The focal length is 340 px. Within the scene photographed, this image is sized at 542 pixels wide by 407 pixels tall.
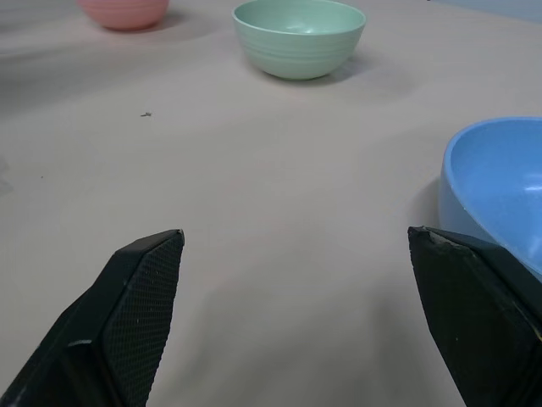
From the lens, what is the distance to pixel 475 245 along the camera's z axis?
0.07m

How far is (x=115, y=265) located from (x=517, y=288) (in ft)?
0.27

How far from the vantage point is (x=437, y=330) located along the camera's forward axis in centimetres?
8.3

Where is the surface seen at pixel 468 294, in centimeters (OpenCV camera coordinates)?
(4.3, 1.9, 7.0)

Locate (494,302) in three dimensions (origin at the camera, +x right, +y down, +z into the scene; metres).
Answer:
(0.043, 0.019, 0.063)

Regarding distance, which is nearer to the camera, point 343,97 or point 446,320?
point 446,320

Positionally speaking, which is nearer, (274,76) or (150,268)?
(150,268)

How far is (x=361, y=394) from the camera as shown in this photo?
110 millimetres

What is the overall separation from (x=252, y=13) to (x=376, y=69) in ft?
0.46

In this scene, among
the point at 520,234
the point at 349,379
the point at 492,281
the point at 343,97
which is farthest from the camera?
the point at 343,97

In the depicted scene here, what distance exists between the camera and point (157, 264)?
81 mm

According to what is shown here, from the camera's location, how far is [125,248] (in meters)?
0.08

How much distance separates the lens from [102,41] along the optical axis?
1.322ft

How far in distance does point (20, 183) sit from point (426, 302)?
236mm

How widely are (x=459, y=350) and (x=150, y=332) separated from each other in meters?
0.07

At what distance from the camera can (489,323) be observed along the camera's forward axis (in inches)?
2.52

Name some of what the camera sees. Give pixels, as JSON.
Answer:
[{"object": "blue bowl", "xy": [500, 186]}]

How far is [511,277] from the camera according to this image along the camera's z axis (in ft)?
0.21
